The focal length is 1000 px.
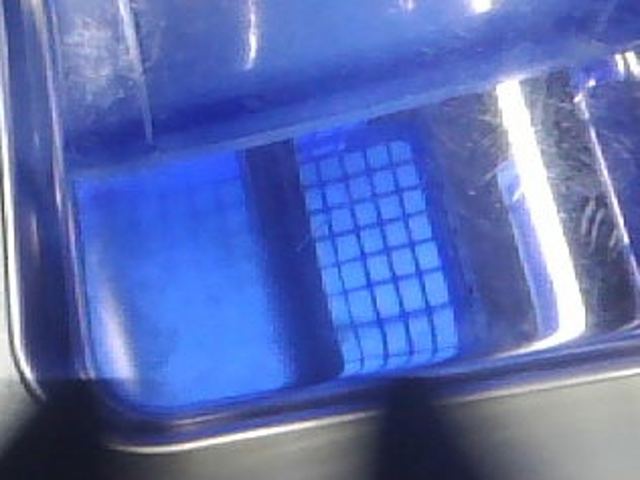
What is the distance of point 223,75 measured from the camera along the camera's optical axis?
0.839 ft

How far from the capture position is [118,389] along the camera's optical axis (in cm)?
22.4

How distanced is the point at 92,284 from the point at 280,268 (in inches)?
1.78

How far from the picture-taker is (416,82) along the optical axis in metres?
0.262

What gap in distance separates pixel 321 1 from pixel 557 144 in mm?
72

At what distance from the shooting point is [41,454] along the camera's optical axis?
0.096m

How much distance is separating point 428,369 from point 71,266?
0.085 m

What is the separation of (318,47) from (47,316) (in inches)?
4.14

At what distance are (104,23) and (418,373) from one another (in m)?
0.118

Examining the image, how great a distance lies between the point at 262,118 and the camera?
0.254 metres

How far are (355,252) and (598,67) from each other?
0.083 meters

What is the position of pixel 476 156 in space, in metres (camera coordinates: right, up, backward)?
(0.040, 0.021, -0.256)

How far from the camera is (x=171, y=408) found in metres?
0.226

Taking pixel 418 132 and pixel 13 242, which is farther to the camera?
pixel 418 132

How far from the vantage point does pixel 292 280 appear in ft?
0.795

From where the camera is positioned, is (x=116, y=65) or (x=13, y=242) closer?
(x=13, y=242)

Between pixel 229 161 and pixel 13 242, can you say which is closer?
pixel 13 242

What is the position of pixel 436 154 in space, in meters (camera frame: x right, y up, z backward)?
(0.029, 0.022, -0.255)

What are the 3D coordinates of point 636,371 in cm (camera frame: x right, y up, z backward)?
(7.0, -2.9, -23.4)

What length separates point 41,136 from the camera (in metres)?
0.215

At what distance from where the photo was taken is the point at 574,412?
0.769ft
